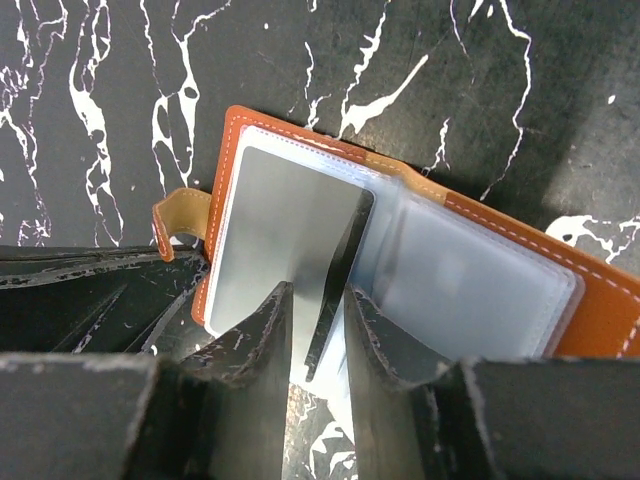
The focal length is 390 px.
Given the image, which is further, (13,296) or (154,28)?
(154,28)

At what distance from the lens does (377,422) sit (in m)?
0.071

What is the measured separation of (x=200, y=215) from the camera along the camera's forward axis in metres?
0.170

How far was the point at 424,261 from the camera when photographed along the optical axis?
13.3 cm

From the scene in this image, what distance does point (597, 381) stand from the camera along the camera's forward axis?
3.3 cm

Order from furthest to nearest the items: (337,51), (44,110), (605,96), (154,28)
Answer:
1. (44,110)
2. (154,28)
3. (337,51)
4. (605,96)

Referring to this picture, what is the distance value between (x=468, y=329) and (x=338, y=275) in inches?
1.93

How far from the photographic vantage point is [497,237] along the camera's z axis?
0.124 m

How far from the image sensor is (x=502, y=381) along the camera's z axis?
3.3 cm

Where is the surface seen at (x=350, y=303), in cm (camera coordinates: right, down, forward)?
(0.9, 1.9, 12.8)

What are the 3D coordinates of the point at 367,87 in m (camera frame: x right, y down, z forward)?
(0.015, -0.055, 0.137)

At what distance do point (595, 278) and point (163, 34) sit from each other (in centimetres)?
18.6

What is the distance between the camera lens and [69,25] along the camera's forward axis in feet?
0.601

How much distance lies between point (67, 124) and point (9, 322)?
120 millimetres

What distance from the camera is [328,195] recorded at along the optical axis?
0.140 m

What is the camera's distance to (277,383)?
0.103 m

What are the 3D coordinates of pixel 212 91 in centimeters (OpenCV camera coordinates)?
(-4.6, -6.3, 16.1)

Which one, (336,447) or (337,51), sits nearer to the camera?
(337,51)

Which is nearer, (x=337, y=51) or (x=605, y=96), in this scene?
(x=605, y=96)

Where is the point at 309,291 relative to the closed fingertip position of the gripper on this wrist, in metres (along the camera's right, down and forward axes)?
(-0.004, -0.001, 0.005)

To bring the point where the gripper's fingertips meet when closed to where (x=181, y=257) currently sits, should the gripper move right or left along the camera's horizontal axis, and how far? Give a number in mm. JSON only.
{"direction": "left", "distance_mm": 58}

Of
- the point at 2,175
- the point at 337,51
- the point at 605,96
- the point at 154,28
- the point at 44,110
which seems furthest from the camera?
the point at 2,175

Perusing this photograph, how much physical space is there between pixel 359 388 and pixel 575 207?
87 mm

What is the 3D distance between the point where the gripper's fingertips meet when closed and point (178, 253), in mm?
64

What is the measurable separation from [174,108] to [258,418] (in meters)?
0.144

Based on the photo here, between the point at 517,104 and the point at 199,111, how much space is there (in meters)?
0.123

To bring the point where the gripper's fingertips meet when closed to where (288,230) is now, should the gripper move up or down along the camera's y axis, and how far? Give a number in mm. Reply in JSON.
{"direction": "up", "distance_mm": 25}
